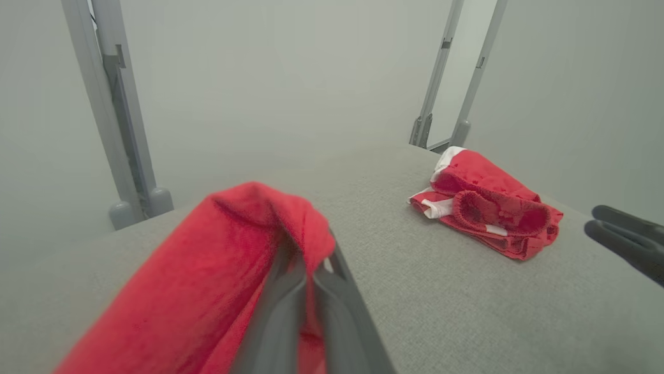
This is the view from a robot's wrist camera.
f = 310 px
The z-distance from the camera to the point at (x=583, y=281) is 35 cm.
As the crow flies, the point at (x=633, y=182) to the point at (x=583, y=281) is 79 cm.
Along the camera's viewing axis, the point at (x=306, y=181) is 45 cm out.
The point at (x=614, y=288) lies at roughly 35 cm from the camera.
Along the optical axis, the point at (x=633, y=182) is offset behind the point at (x=302, y=69) by 16 cm.
The point at (x=458, y=18) lies at a distance from the point at (x=302, y=69) of about 66 cm.
From the look of it, the point at (x=46, y=250) is 49 cm from the camera.
